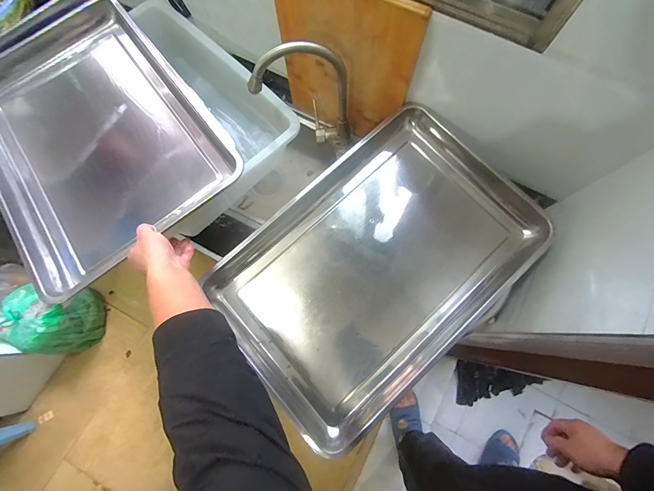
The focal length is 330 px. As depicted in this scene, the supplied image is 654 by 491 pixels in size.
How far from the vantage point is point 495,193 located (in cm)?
65.3

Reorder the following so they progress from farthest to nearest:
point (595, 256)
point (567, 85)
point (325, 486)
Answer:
point (325, 486)
point (595, 256)
point (567, 85)

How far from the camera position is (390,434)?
120.3 centimetres

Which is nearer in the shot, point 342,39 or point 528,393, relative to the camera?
point 342,39

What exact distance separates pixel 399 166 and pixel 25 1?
1.007 m

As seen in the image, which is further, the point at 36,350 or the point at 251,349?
the point at 36,350

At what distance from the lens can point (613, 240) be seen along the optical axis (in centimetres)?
52.9

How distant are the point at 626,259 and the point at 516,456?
954mm

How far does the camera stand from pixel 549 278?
2.084 ft

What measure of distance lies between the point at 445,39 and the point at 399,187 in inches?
10.52

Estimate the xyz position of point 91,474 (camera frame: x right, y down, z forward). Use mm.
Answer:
(-902, 876, 1282)

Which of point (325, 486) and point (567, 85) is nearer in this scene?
point (567, 85)

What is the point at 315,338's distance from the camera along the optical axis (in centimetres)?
62.9

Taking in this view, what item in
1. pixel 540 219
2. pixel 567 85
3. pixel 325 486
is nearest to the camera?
pixel 567 85

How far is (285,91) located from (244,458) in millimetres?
829

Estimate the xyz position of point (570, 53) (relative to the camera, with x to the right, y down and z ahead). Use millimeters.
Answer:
(333, -262, 458)

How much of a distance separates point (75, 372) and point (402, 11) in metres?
1.673

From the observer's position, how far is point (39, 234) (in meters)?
0.578

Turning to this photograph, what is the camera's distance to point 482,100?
1.958ft

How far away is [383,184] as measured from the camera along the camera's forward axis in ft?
2.294

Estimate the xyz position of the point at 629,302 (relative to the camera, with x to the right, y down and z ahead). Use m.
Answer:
(0.377, 0.071, 0.417)

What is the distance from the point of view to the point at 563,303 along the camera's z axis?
570 millimetres

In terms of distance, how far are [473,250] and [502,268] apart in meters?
0.065
